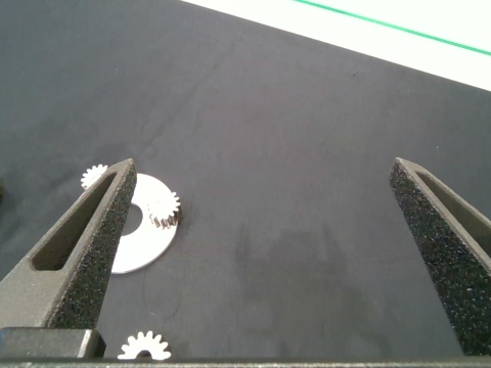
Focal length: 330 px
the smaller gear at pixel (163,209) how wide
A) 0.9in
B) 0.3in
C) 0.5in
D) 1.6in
D
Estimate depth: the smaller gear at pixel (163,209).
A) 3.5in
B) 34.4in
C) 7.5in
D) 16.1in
D
